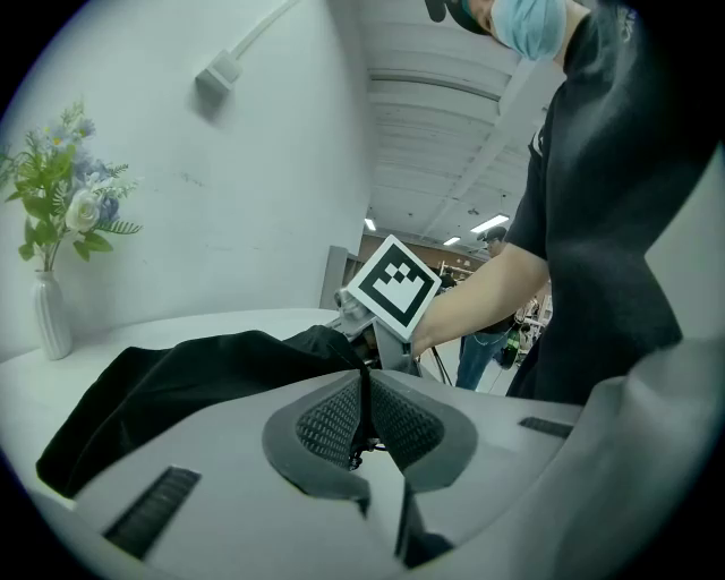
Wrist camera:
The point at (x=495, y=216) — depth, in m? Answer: 2.565
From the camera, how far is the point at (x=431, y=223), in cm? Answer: 413.1
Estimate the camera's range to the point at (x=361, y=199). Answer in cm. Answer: 176.8
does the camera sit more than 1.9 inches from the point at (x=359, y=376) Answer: Yes.
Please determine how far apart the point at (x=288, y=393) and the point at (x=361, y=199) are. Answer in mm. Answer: 1985
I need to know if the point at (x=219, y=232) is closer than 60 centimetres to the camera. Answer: Yes.
